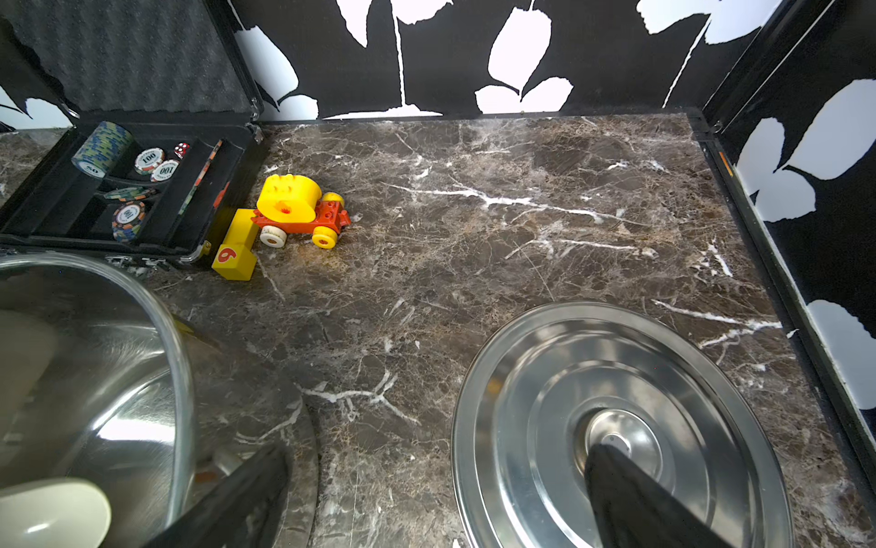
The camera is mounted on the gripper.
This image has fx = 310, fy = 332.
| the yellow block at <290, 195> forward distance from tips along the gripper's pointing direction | 26.9 centimeters |
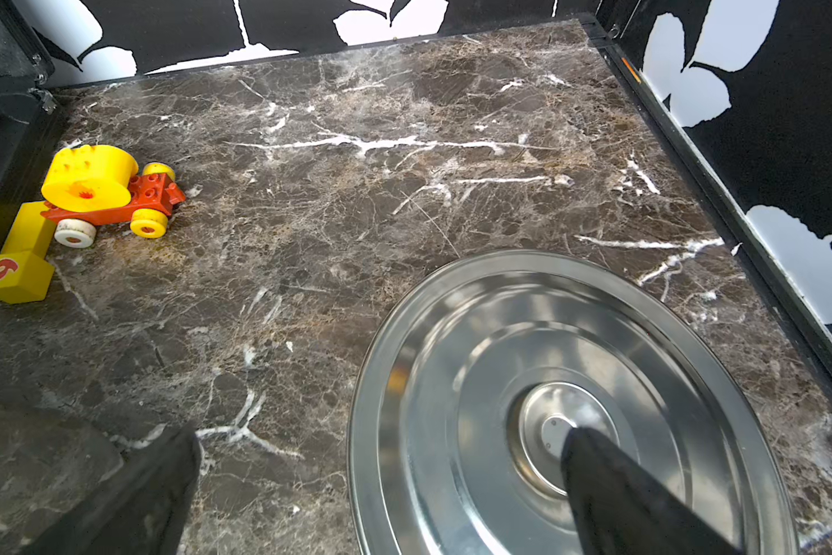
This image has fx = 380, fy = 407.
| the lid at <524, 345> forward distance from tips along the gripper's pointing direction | 13.7 centimeters |
